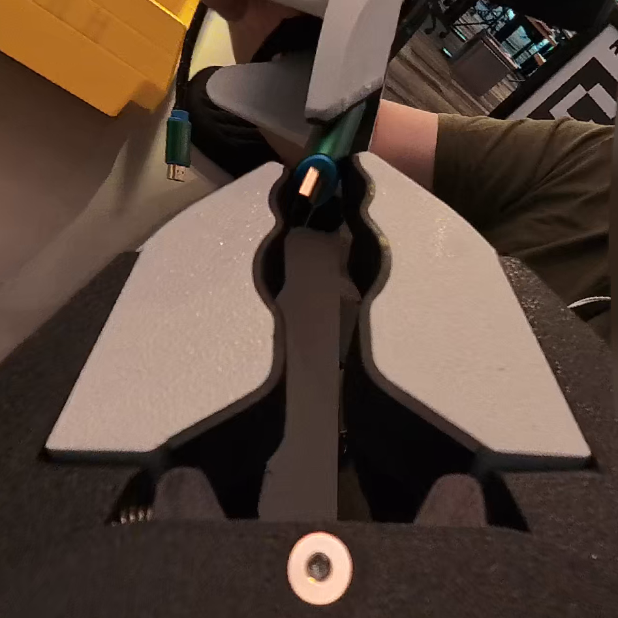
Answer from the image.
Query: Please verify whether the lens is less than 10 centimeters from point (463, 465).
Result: yep
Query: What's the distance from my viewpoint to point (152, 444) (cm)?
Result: 6.9 centimeters
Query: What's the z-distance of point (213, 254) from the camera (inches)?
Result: 3.7 inches
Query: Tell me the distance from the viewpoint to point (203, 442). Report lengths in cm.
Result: 7.1 centimeters
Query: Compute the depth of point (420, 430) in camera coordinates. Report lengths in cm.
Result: 7.1 centimeters
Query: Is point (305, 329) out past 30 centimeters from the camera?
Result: yep
